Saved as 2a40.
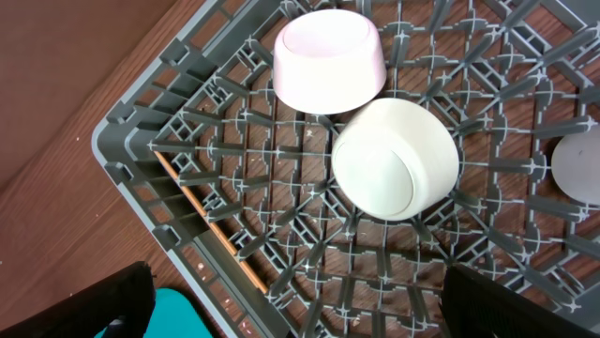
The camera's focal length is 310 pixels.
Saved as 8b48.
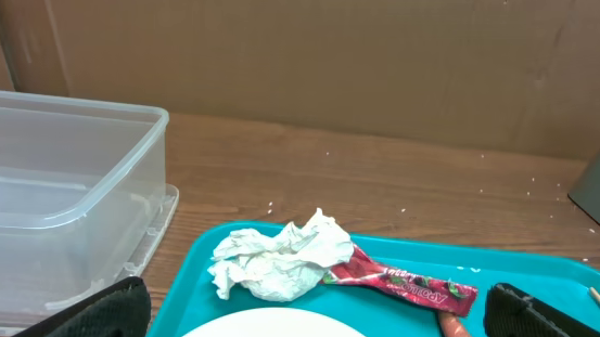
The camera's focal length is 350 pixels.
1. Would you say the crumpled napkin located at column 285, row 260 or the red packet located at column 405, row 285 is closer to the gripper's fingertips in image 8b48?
crumpled napkin
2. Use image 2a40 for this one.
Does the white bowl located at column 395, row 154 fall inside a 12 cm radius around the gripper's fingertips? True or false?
False
